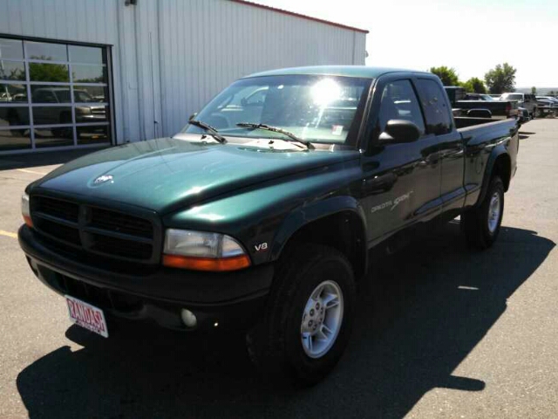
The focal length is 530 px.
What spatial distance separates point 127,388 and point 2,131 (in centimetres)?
1178

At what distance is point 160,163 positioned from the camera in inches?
120

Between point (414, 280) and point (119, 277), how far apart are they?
302 cm

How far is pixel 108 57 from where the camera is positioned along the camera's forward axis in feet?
48.2

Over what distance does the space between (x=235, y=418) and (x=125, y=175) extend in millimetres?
1399

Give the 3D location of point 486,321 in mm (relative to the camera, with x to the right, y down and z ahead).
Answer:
(1525, 825, 3898)

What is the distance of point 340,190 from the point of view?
308 cm

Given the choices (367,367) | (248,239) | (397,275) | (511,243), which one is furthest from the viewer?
(511,243)

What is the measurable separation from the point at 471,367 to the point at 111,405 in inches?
82.9

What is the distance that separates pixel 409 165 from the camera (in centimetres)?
385

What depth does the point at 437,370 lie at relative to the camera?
3195mm

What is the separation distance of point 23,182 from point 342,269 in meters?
7.95

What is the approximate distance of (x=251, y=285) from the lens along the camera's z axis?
248 centimetres

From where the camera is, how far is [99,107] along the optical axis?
1484cm

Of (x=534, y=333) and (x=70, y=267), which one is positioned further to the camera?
(x=534, y=333)

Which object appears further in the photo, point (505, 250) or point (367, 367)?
point (505, 250)

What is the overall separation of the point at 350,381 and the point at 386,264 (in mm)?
2316

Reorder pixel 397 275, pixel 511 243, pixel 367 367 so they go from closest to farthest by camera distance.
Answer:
pixel 367 367
pixel 397 275
pixel 511 243

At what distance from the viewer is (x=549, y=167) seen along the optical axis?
1255 centimetres

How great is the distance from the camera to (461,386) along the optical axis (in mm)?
3020

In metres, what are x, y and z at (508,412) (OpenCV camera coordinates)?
(1.20, 1.06, 2.77)

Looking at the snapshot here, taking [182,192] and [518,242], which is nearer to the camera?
[182,192]

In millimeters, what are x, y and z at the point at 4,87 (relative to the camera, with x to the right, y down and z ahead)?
(-6557, -2909, 12656)
